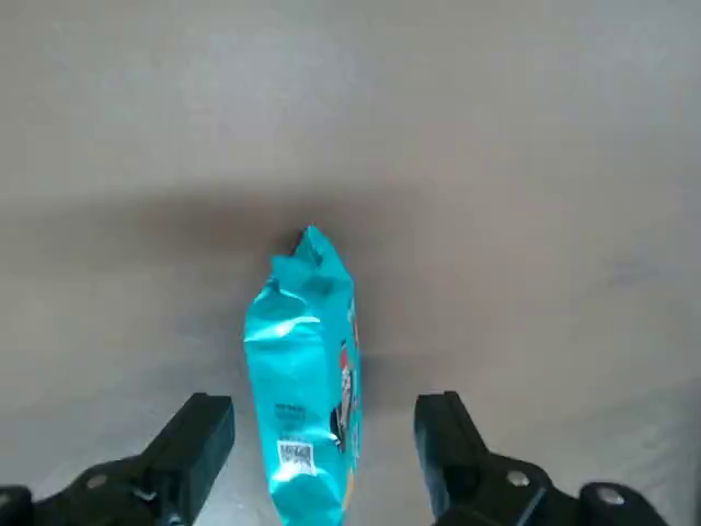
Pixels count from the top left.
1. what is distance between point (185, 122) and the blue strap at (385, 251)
I don't see any blue strap in this image.
2. Check whether the camera can see a shiny packet. True or false?
True.
